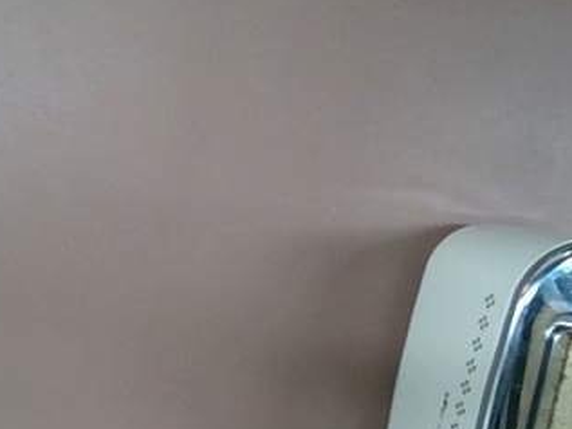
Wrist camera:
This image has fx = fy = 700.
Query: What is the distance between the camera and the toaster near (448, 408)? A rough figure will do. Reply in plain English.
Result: Relative to the camera, the toaster near (448, 408) sits at a depth of 44 cm.
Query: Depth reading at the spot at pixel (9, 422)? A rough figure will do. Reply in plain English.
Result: The distance between the lens and the spot at pixel (9, 422) is 52 cm.
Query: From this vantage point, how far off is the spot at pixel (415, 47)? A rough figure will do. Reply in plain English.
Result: The spot at pixel (415, 47) sits 55 cm from the camera.
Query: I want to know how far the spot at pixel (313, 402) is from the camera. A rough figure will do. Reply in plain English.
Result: The camera is separated from the spot at pixel (313, 402) by 55 cm.
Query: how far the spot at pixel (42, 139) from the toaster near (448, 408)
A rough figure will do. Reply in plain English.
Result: In the real scene, the spot at pixel (42, 139) and the toaster near (448, 408) are separated by 35 cm, point to point.
